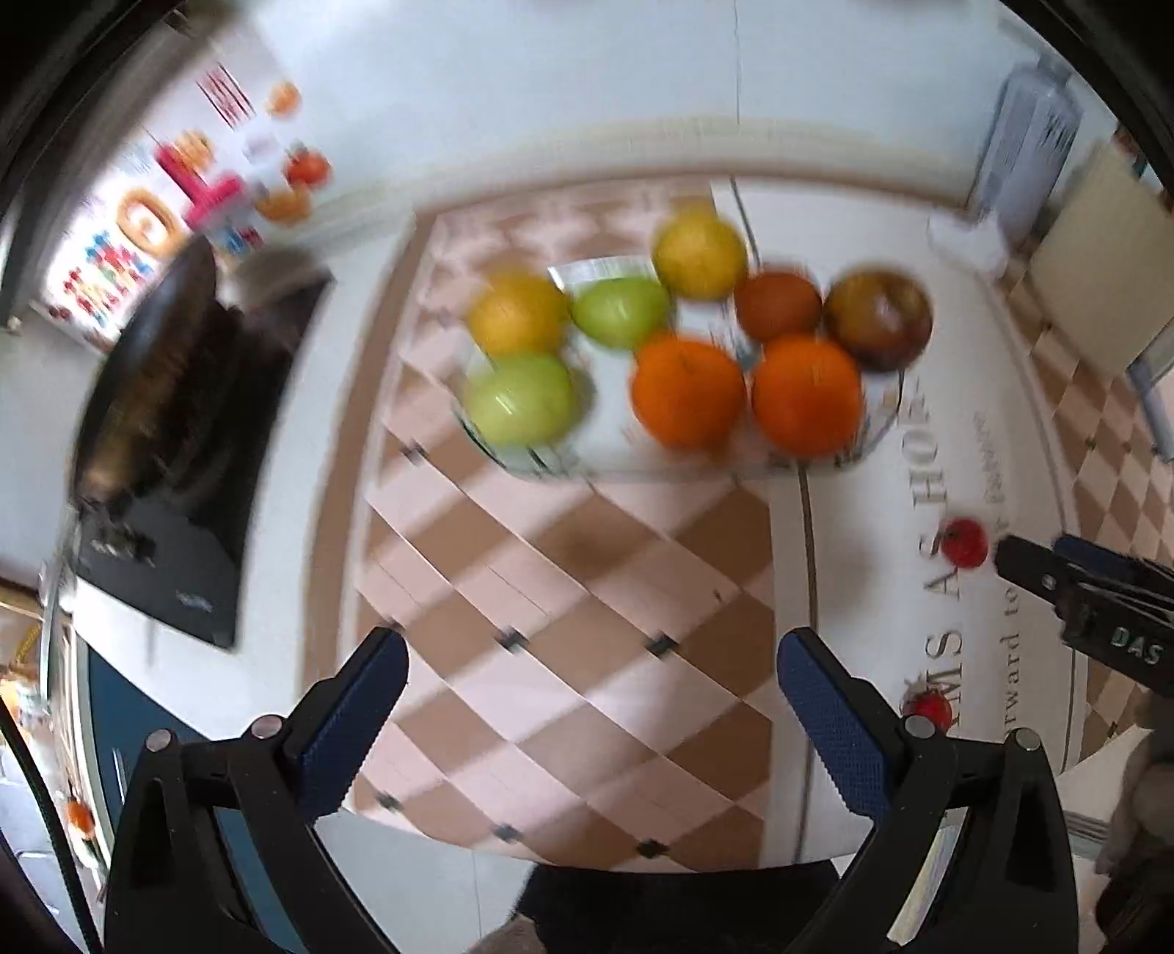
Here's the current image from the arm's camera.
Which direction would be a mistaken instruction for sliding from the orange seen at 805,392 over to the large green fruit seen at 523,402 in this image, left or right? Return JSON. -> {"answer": "right"}
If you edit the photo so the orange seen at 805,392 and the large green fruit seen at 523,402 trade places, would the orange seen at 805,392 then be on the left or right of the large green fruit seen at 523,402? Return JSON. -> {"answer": "left"}
